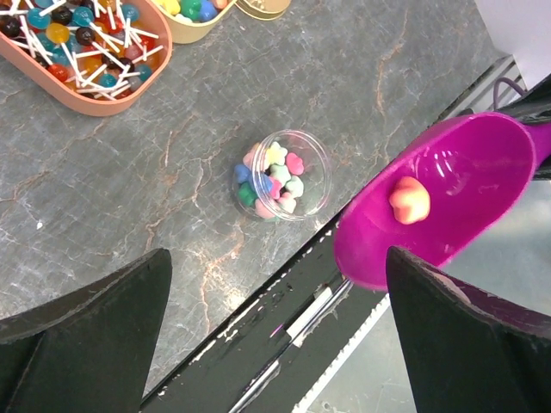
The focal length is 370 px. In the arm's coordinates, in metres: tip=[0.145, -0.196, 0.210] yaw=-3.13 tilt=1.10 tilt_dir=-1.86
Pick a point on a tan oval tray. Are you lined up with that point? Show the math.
Tan oval tray: at (96, 107)
Where the gripper would land, going straight down: (160, 257)
Error right in the image ~ -0.059 m
Error up in the image ~ 0.112 m
Image right, in the arm's axes = (cos(yaw), sin(yaw)) = (cos(-3.13), sin(-3.13)) = (-1.000, -0.012)
Image up, in the arm's axes = (-sin(yaw), cos(yaw)) = (0.012, -1.000)
Move = error right * image right + error up * image up = -0.059 * (-1.000, -0.012) + 0.112 * (0.012, -1.000) = (0.060, -0.111) m
New position = tip + move = (0.145, -0.196) + (0.060, -0.111) = (0.205, -0.307) m
Length of the move = sqrt(0.060**2 + (-0.111)**2) = 0.126 m
Lined up (within 0.02 m)? 0.126 >= 0.02, so no
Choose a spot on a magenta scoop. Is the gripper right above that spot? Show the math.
Magenta scoop: at (474, 158)
Where the gripper would land, going straight down: (160, 257)
Error right in the image ~ 0.112 m
Error up in the image ~ 0.051 m
Image right, in the arm's axes = (cos(yaw), sin(yaw)) = (cos(-3.13), sin(-3.13)) = (-1.000, -0.012)
Image up, in the arm's axes = (-sin(yaw), cos(yaw)) = (0.012, -1.000)
Move = error right * image right + error up * image up = 0.112 * (-1.000, -0.012) + 0.051 * (0.012, -1.000) = (-0.111, -0.052) m
New position = tip + move = (0.145, -0.196) + (-0.111, -0.052) = (0.034, -0.248) m
Length of the move = sqrt((-0.111)**2 + (-0.052)**2) = 0.123 m
Lined up (within 0.02 m)? 0.123 >= 0.02, so no
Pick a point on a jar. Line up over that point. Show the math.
Jar: at (281, 189)
Where the gripper would land, going straight down: (160, 257)
Error right in the image ~ 0.117 m
Error up in the image ~ 0.069 m
Image right, in the arm's axes = (cos(yaw), sin(yaw)) = (cos(-3.13), sin(-3.13)) = (-1.000, -0.012)
Image up, in the arm's axes = (-sin(yaw), cos(yaw)) = (0.012, -1.000)
Move = error right * image right + error up * image up = 0.117 * (-1.000, -0.012) + 0.069 * (0.012, -1.000) = (-0.116, -0.070) m
New position = tip + move = (0.145, -0.196) + (-0.116, -0.070) = (0.029, -0.266) m
Length of the move = sqrt((-0.116)**2 + (-0.070)**2) = 0.135 m
Lined up already (within 0.02 m)? 0.135 >= 0.02, so no
